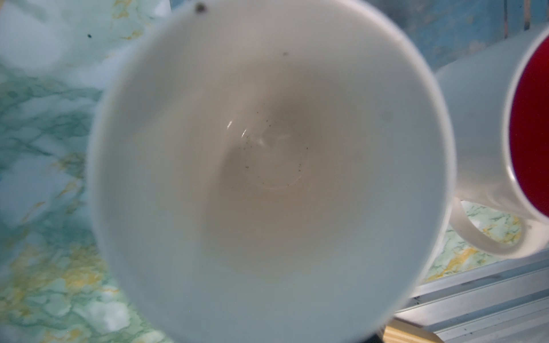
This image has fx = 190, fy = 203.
pixel column 429, row 240 z-depth:
5 cm
depth to pixel column 84, row 283:
14 cm
pixel column 78, row 243 depth (from camera):
13 cm
measured depth of pixel column 74, row 315:
14 cm
